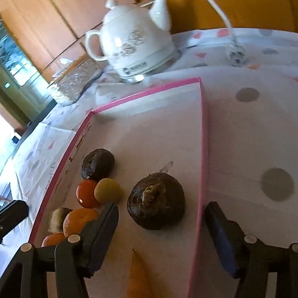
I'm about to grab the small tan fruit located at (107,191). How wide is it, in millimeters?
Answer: 27mm
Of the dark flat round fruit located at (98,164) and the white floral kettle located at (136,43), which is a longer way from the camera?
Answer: The white floral kettle
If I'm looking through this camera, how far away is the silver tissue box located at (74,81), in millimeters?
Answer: 454mm
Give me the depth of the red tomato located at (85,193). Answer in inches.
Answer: 6.2in
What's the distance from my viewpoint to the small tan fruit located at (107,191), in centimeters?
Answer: 15.2cm
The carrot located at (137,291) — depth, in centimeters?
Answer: 9.4cm
